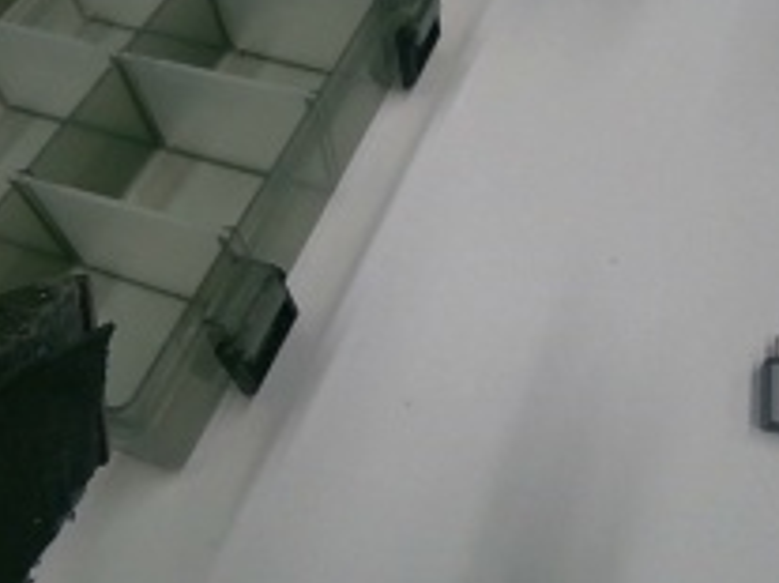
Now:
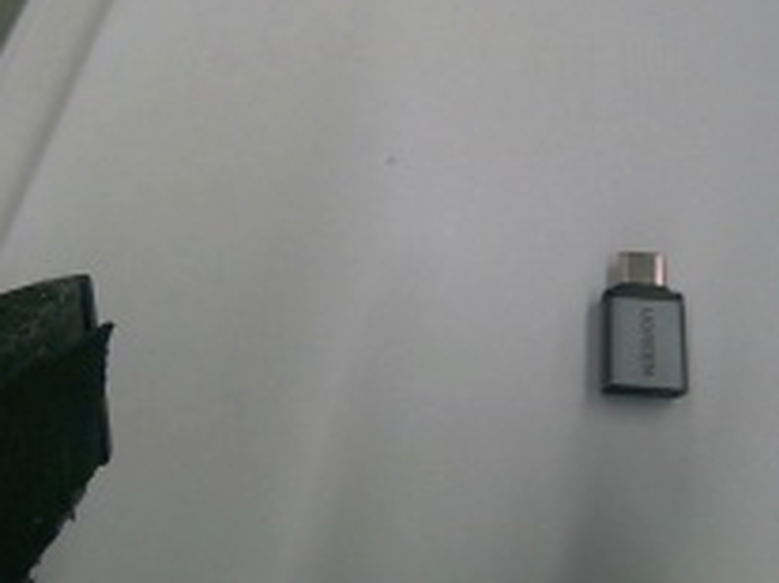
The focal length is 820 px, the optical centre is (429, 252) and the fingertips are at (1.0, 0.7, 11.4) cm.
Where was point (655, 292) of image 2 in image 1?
out of view
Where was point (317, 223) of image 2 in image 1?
[559, 298]
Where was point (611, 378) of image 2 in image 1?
[769, 417]
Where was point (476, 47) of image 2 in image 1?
[673, 190]
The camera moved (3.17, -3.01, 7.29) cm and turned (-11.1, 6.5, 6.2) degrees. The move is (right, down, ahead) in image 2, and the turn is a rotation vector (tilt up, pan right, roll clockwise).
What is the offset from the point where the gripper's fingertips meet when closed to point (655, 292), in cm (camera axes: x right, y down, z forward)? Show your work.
In image 1: out of view, so can't triangulate
Estimated depth ≈ 14.9 cm
Right of the camera = (x − centre x) × depth ÷ focal length = (655 − 429) × 14.9 ÷ 820 = 4.1 cm
Down from the camera = (y − centre y) × depth ÷ focal length = (292 − 252) × 14.9 ÷ 820 = 0.7 cm
From the fingertips = (right, down, depth) − fingertips = (4.1, 0.7, 14.9) − (1.0, 0.7, 11.4) = (3.1, 0.0, 3.5) cm
If I closed now, would that point be between the fingertips? no
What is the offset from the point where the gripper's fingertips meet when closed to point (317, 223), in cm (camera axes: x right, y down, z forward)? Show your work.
In image 1: (559, 298)
Lens distortion: small
With the camera's turn undone = (559, 298) rotated by (11.1, -6.5, -6.2) degrees = (461, 130)
Shift in x = 461 − 317 = 144 px
Pixels from centre = 461 − 429 = 32 px
Depth = (focal length × move right − pixels from centre × move ahead) ÷ shift = (820 × 3.17 − 32 × 7.29) ÷ 144 = (2599.4 − 233.28) ÷ 144 = 2366.12 ÷ 144 = 16.4 cm
Right of the camera = (x − centre x) × depth ÷ focal length = (317 − 429) × 16.4 ÷ 820 = -2.2 cm
Down from the camera = (y − centre y) × depth ÷ focal length = (223 − 252) × 16.4 ÷ 820 = -0.6 cm
From the fingertips = (right, down, depth) − fingertips = (-2.2, -0.6, 16.4) − (1.0, 0.7, 11.4) = (-3.2, -1.3, 5.0) cm
If I closed now, would that point be between the fingertips? no
